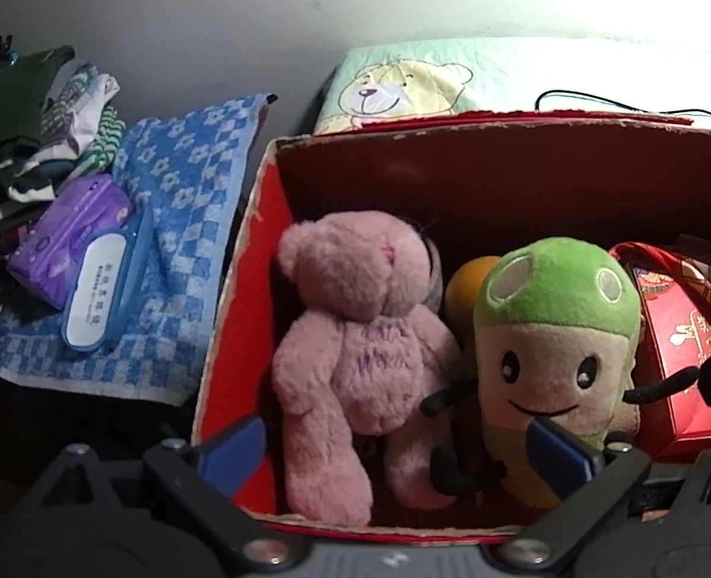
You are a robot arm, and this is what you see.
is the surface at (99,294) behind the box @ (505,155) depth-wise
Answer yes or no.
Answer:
yes
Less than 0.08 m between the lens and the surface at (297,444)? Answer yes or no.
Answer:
no
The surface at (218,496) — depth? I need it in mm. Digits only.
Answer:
74
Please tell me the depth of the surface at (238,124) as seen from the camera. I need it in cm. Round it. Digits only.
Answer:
52
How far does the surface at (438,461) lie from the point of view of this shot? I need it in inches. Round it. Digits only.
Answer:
7
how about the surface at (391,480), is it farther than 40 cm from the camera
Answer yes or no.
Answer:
no
